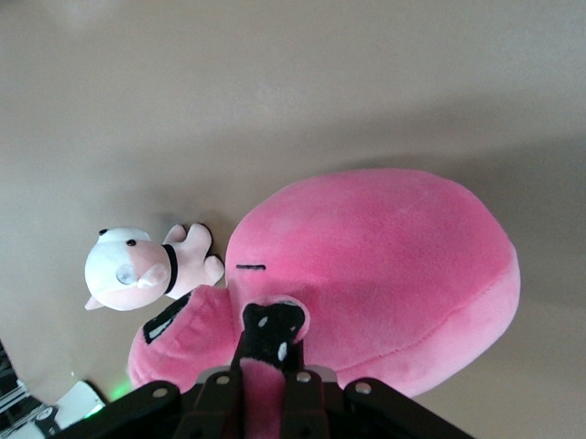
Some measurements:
Prompt: From the camera, how far is the spot at pixel x=309, y=235?
Response: 0.205 m.

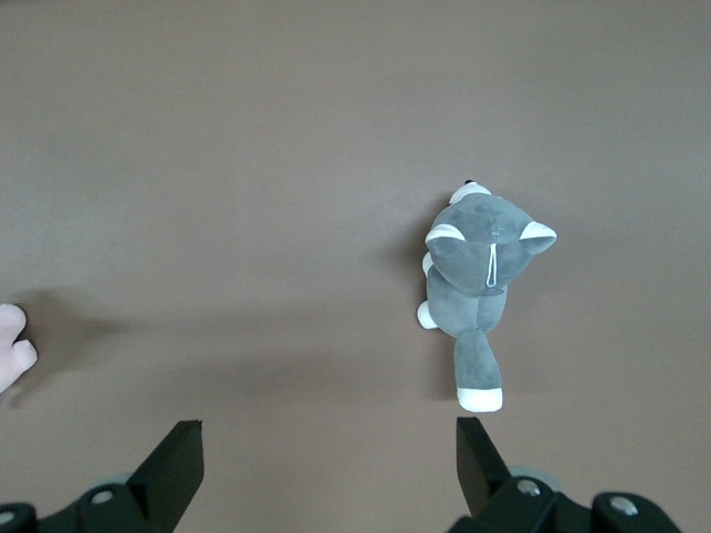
Prompt: From the camera, how far is the spot at pixel x=301, y=79?
Response: 0.590 m.

